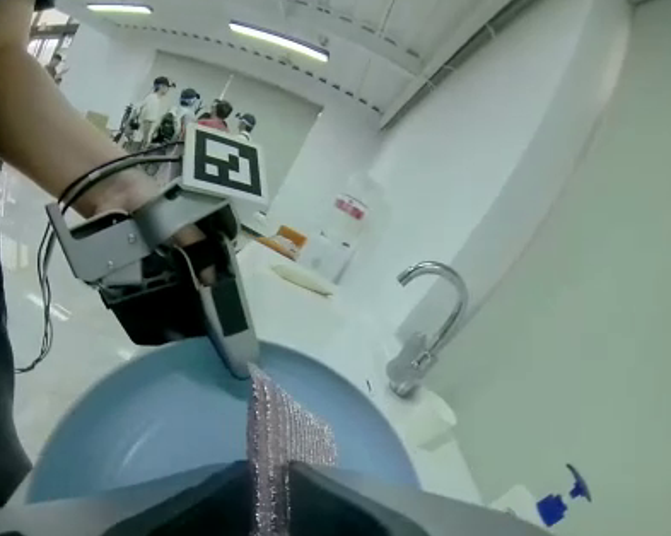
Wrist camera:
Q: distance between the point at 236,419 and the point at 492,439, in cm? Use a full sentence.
The actual distance between the point at 236,419 and the point at 492,439 is close to 56.0 centimetres.

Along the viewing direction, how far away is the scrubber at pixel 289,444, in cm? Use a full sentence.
From where the picture was taken, the scrubber at pixel 289,444 is about 9.6 centimetres away.

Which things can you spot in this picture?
Grippers, a plate, a scrubbing pad, a faucet, a pump bottle, people and ceiling lights.

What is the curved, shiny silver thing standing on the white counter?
It is a faucet with a curved spout.

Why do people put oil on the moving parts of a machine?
Oil reduces friction, so the parts move smoothly and wear out more slowly.

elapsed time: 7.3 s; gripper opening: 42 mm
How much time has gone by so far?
7.3 s

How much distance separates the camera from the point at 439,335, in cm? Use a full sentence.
From the viewpoint of this photo, the point at 439,335 is 49.3 centimetres away.

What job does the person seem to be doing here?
They seem to be washing a dish using hand-held grippers.

